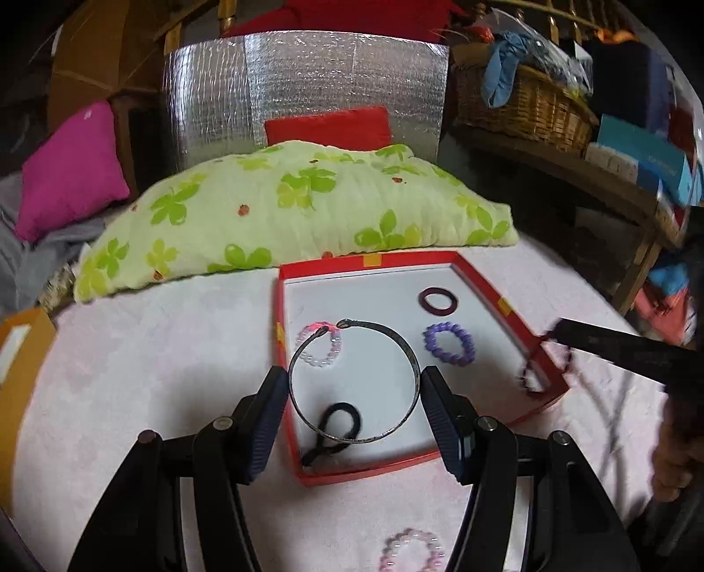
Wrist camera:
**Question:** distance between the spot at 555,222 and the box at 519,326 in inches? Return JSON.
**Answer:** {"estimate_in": 29.6}

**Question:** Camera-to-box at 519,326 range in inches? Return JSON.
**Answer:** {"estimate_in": 10.9}

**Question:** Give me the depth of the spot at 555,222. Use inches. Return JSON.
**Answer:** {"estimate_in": 28.4}

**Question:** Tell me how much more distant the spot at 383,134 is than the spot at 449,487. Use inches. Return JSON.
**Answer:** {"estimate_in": 24.7}

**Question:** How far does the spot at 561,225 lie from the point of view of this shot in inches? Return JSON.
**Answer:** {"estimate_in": 27.5}

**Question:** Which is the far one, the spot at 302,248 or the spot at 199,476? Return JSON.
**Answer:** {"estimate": "spot at 302,248"}

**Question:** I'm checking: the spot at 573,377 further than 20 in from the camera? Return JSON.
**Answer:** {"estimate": false}

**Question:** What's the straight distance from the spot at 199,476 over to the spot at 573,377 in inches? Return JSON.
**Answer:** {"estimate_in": 14.7}

